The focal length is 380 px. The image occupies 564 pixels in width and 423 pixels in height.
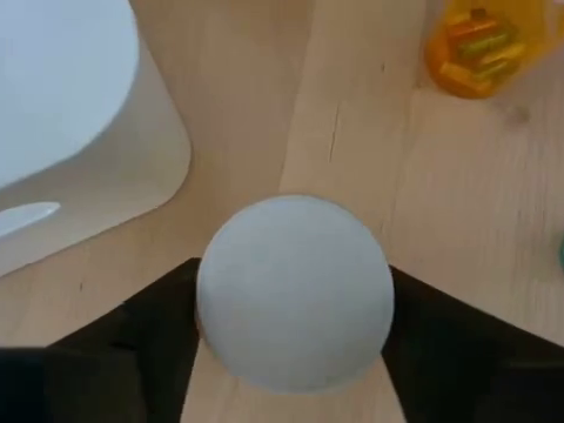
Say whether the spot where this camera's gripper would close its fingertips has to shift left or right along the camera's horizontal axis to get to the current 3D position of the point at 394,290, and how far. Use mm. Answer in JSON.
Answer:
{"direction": "right", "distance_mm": 24}

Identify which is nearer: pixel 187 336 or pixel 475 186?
pixel 187 336

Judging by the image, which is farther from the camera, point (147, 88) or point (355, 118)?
point (355, 118)

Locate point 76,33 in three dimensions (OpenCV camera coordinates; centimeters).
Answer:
(-9.2, -8.0, 16.4)

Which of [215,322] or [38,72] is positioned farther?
[38,72]

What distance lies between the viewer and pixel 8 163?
0.156 m

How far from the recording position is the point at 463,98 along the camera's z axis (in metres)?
0.163

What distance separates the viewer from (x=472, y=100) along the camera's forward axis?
16.3 cm

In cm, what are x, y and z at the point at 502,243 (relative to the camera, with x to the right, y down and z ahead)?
(8.5, 1.3, 15.4)

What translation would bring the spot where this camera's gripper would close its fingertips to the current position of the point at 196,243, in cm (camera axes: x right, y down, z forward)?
(-3.7, -0.7, 4.3)

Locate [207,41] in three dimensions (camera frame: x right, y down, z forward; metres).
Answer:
(-0.034, -0.076, 0.168)

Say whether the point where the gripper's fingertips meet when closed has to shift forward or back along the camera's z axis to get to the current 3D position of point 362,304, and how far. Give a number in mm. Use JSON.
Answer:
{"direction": "back", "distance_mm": 25}

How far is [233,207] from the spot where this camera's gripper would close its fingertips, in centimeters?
5.5

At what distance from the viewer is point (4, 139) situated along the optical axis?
15.8cm

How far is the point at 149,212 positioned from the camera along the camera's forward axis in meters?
0.155

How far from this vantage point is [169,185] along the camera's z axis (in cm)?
14.2

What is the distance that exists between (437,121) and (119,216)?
0.439ft

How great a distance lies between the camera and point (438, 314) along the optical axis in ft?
0.245

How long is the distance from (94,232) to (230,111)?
7.5cm

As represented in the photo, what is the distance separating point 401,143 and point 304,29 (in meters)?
0.066

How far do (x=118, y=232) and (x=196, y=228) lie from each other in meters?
0.033

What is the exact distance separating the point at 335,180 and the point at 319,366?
89 mm

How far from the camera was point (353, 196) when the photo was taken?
157 mm

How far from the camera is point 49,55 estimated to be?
163mm

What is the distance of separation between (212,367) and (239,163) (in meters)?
0.082
